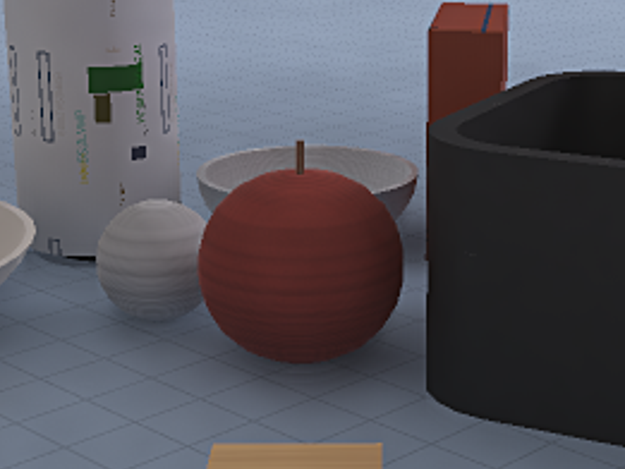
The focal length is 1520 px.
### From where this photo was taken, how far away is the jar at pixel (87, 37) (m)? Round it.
~0.53 m

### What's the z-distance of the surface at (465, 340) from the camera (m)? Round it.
~0.42 m

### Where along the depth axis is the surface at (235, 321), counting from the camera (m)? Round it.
~0.45 m

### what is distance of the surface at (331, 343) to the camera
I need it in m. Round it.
~0.45 m

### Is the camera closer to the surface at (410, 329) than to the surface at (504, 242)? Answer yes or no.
No

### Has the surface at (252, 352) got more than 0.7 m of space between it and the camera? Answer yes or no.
No

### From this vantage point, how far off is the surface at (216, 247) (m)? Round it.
~0.45 m

